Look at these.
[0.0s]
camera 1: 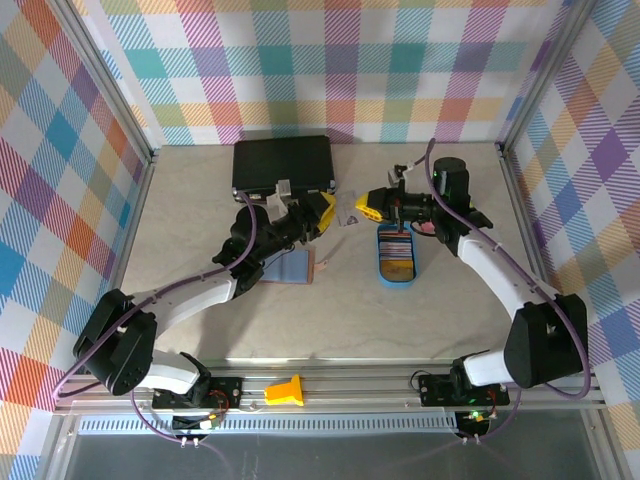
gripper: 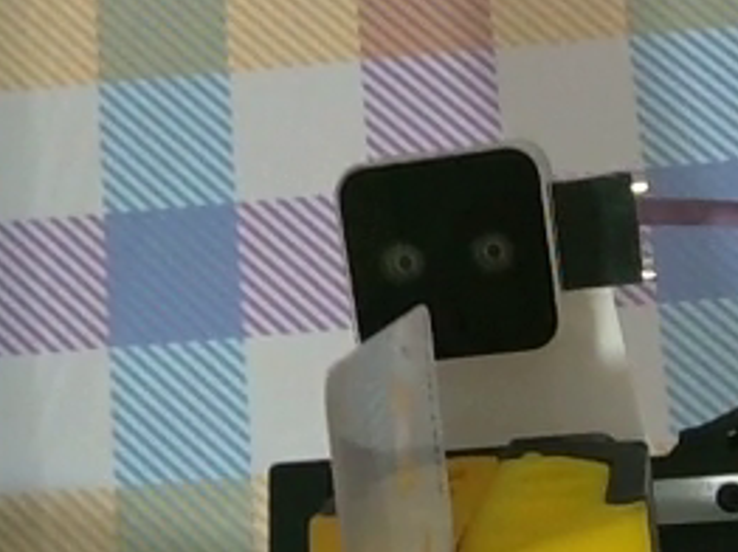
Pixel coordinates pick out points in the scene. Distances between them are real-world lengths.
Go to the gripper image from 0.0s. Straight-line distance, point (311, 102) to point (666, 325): 0.271 metres.
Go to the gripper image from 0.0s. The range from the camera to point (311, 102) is 0.731 metres.
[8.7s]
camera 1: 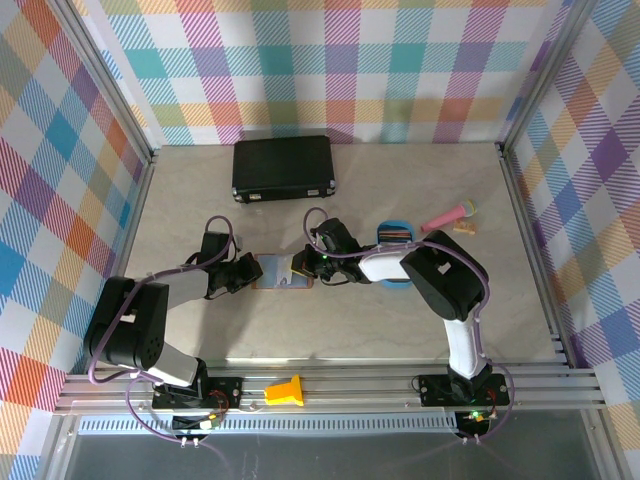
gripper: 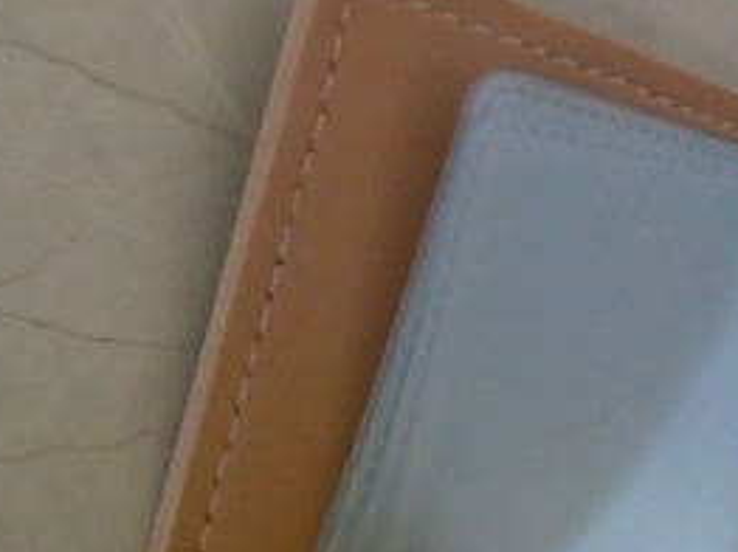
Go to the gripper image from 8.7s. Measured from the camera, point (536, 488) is 0.098 metres away.
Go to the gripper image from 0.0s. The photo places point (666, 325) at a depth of 0.700 metres.
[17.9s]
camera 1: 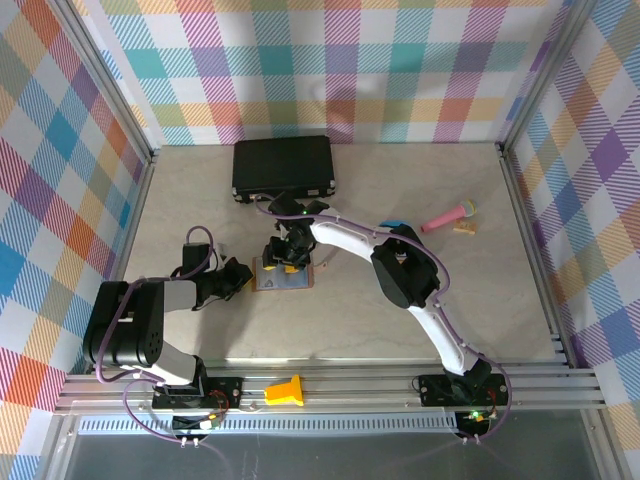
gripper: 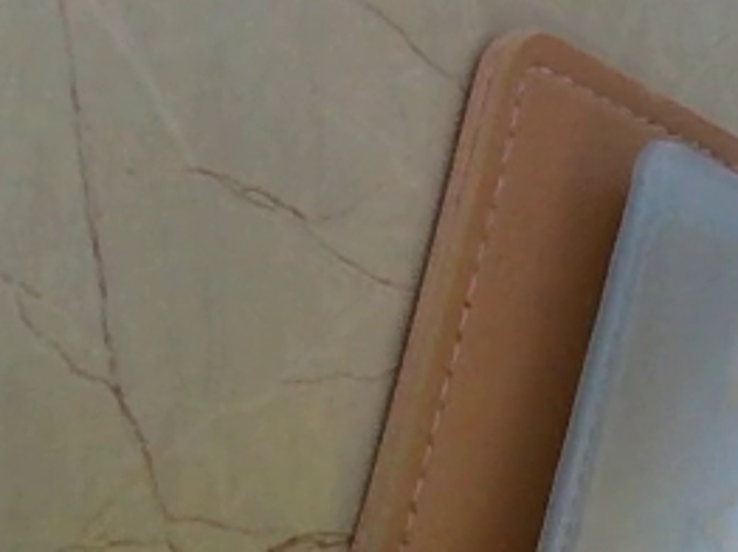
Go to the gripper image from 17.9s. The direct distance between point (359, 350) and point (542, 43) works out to 0.032 metres.
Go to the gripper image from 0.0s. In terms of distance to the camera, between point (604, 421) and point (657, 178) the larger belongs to point (657, 178).
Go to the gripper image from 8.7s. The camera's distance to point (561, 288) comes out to 0.097 metres.
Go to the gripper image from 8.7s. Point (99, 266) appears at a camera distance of 0.081 metres.
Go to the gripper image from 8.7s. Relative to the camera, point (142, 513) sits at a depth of 0.086 metres.
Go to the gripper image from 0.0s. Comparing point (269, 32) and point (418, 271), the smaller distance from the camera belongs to point (418, 271).
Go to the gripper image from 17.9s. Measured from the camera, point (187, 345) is 0.078 metres away.
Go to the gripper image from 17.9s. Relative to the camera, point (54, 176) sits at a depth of 0.068 metres.
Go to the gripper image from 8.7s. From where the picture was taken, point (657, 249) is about 0.102 metres away.
